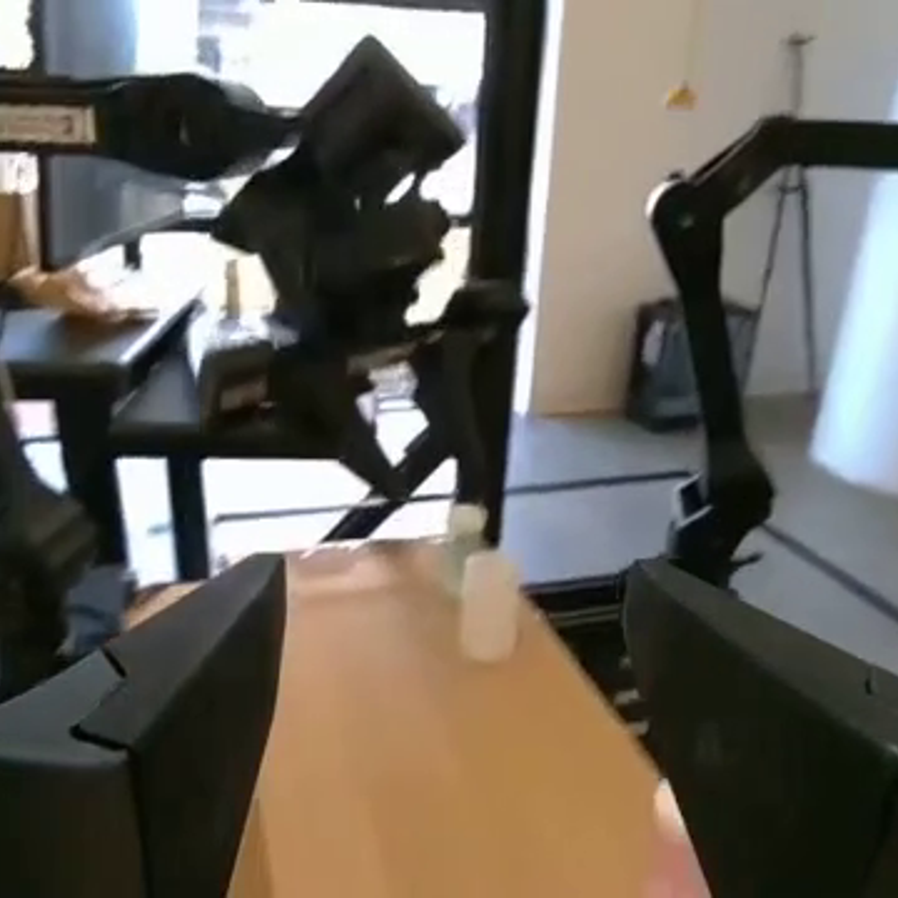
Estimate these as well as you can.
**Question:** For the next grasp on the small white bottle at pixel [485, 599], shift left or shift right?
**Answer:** right

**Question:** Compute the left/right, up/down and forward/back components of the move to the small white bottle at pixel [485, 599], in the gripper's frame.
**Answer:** right: 0.046 m; down: 0.184 m; forward: 0.319 m

